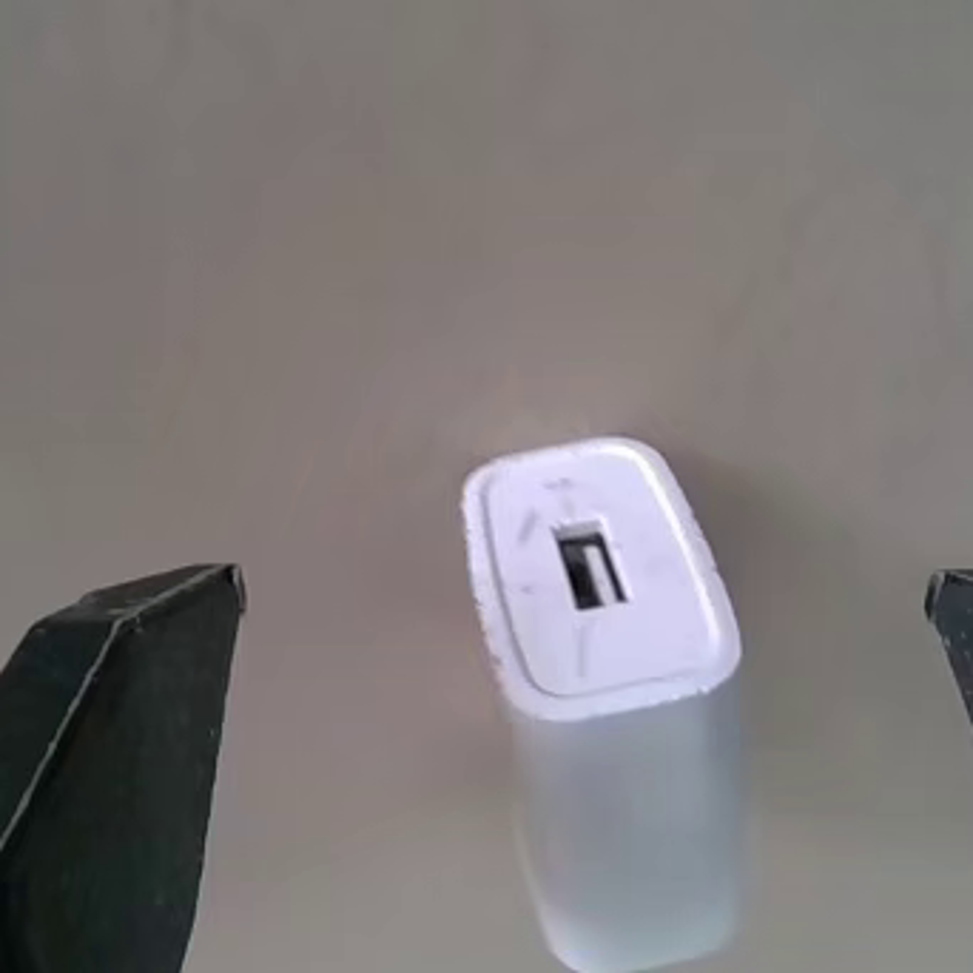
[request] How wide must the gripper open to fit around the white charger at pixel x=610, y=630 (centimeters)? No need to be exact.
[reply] 2 centimeters
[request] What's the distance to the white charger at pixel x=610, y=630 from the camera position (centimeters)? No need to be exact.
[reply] 10 centimeters
